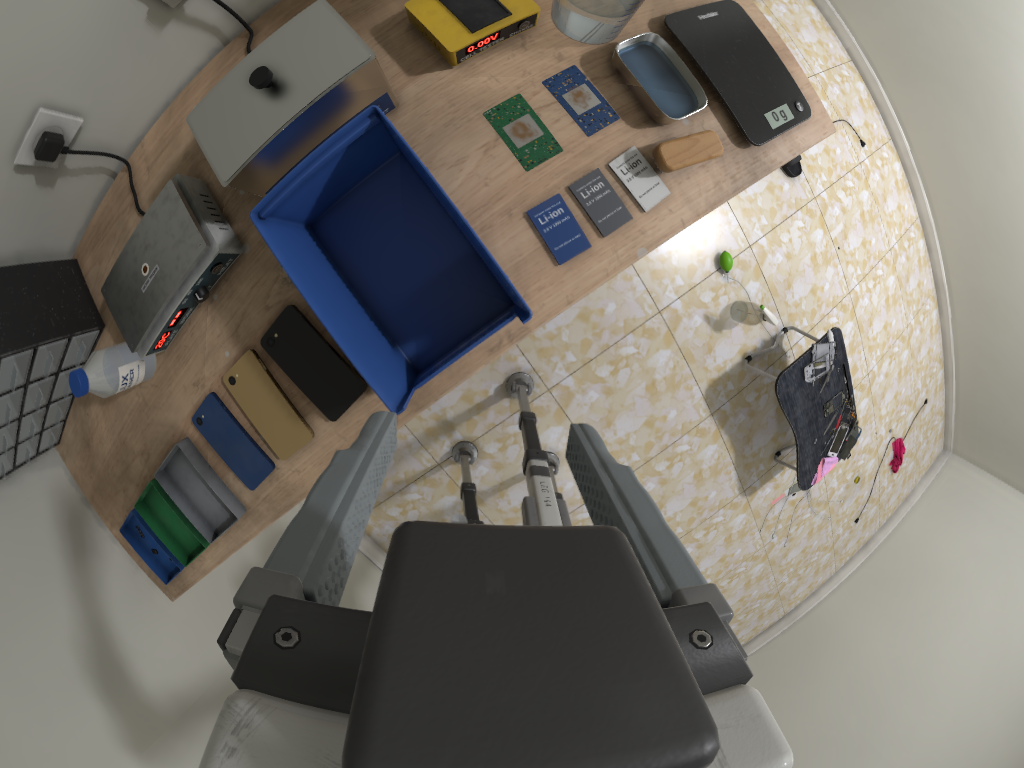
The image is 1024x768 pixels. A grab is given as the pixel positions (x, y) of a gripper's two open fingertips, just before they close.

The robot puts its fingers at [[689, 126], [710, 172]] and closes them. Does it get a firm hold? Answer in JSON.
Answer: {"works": true}

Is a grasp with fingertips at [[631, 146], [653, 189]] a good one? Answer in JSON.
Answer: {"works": false, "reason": "slips"}

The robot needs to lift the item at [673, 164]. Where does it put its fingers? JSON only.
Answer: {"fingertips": [[672, 134], [691, 175]]}

